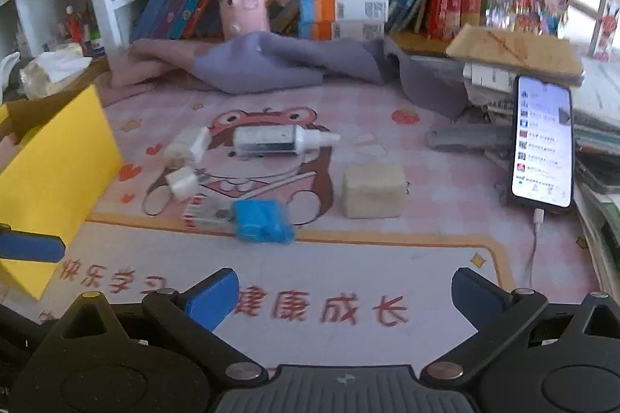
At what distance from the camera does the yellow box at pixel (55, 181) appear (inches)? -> ~10.0 in
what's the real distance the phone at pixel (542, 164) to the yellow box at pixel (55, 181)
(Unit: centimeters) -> ~49.7 cm
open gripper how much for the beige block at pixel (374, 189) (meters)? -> ~0.054 m
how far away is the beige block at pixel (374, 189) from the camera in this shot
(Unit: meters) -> ~0.287 m
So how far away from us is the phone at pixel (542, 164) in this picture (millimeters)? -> ~309 mm
